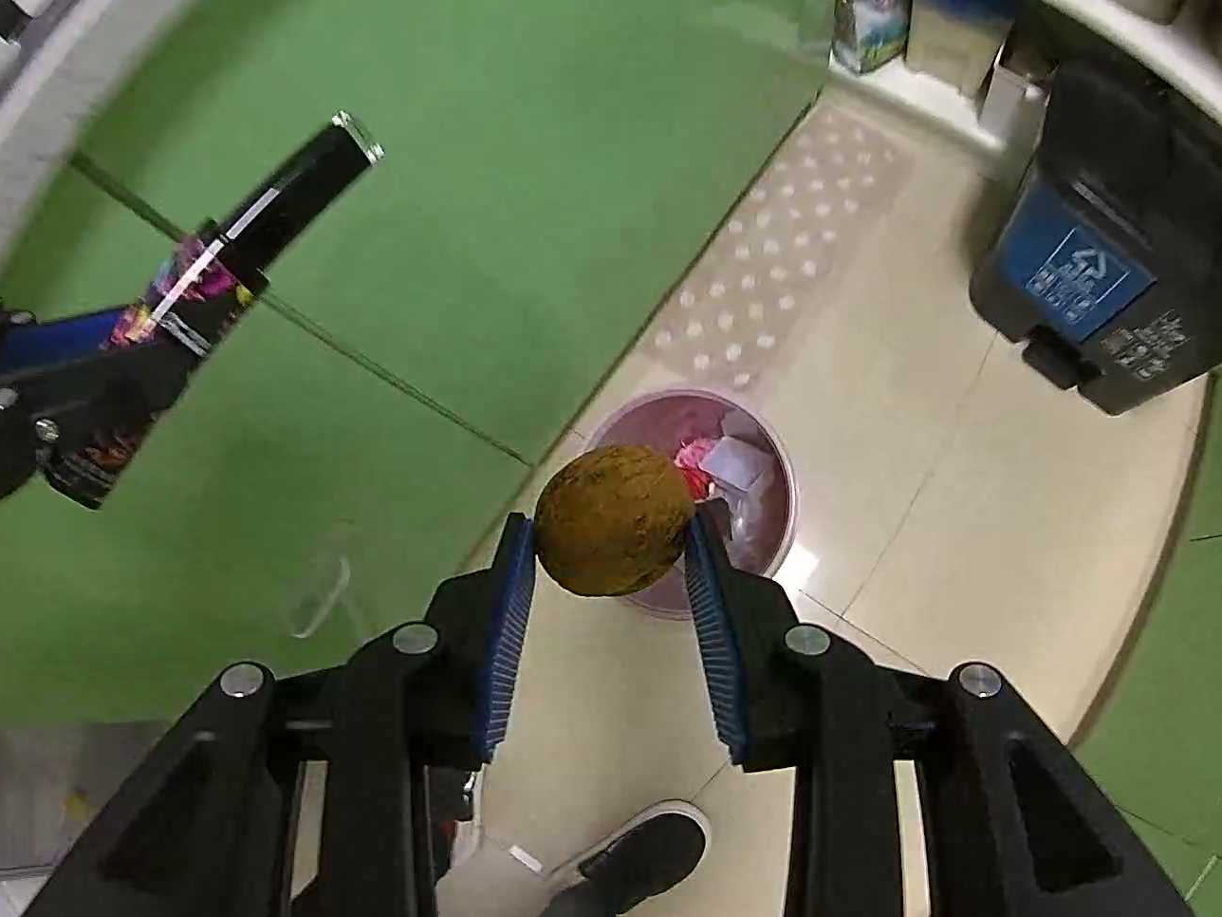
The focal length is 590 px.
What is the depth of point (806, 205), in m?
0.884
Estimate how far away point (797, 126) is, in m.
0.935
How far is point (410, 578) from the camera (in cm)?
65.5
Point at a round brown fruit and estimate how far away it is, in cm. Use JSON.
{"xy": [613, 515], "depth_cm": 11.3}
